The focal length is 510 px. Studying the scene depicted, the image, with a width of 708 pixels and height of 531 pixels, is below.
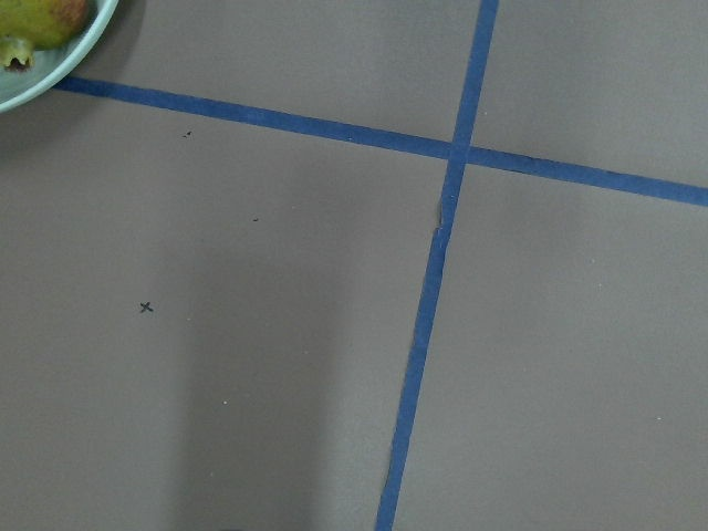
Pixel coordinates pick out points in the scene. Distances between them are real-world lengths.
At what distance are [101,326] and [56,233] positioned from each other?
2.46 inches

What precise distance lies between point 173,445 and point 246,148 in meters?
0.185

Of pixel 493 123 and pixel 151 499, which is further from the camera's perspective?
pixel 151 499

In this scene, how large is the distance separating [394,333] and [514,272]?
0.258 ft

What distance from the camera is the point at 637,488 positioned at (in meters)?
0.299

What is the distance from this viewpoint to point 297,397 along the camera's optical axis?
0.307 metres

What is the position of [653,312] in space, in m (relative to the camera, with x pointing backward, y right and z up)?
(-0.294, 0.171, -0.028)

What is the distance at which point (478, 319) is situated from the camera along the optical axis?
0.299 m

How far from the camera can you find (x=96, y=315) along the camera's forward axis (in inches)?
12.27

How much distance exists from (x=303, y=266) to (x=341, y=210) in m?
0.040

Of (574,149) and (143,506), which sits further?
(143,506)

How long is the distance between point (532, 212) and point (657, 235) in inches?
2.82

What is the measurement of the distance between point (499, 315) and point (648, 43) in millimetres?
175

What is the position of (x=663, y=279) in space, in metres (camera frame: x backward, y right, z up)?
(-0.292, 0.176, -0.009)

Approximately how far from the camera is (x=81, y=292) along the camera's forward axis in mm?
311

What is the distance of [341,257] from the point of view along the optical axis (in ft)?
0.991

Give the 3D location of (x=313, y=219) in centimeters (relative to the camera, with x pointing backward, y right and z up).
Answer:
(-30.2, -2.5, 2.6)

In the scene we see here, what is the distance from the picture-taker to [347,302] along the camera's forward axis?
30.3 centimetres

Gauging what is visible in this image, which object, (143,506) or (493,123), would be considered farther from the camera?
(143,506)

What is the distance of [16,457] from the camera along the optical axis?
31.8cm

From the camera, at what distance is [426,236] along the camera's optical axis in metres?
0.299
